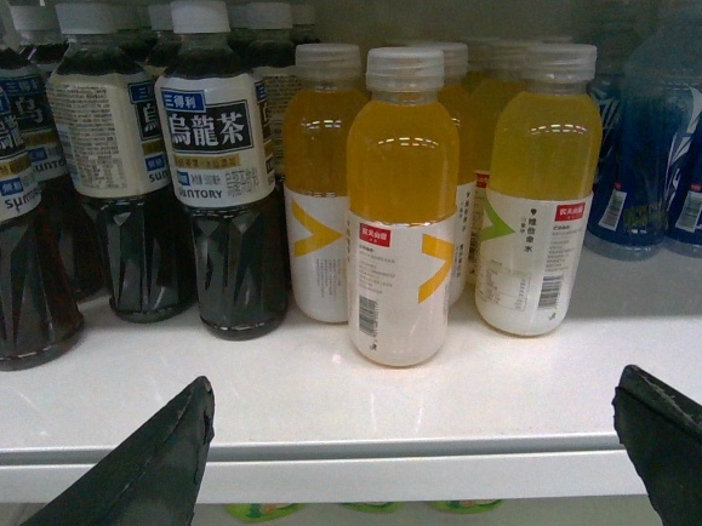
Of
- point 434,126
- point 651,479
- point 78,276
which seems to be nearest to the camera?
point 651,479

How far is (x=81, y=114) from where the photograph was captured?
283 mm

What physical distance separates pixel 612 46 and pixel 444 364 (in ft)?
1.119

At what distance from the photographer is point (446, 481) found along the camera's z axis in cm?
25.7

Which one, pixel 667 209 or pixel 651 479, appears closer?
pixel 651 479

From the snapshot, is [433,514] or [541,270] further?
[433,514]

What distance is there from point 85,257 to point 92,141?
4.43 inches

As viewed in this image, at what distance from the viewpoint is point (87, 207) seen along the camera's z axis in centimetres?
31.6

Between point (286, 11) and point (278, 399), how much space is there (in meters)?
0.248

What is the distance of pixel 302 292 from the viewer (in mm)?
341

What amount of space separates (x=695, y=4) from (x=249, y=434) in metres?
0.463

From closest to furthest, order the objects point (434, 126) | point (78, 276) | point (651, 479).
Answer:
point (651, 479) < point (434, 126) < point (78, 276)

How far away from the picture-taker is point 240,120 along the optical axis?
0.895ft

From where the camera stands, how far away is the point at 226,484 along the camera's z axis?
261mm

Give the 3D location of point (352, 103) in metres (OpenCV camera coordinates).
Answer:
(0.001, -0.093, 0.283)

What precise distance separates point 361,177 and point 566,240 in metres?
0.136

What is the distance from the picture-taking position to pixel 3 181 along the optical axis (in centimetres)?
27.0

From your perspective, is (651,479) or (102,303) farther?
(102,303)

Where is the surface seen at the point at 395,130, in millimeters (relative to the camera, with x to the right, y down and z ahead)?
(23, -67, 246)

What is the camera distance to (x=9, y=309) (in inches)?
11.62

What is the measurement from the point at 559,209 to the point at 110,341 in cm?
30.4

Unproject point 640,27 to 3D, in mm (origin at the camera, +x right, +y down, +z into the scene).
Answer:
(259, -212, 428)

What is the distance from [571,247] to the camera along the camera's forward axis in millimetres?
298
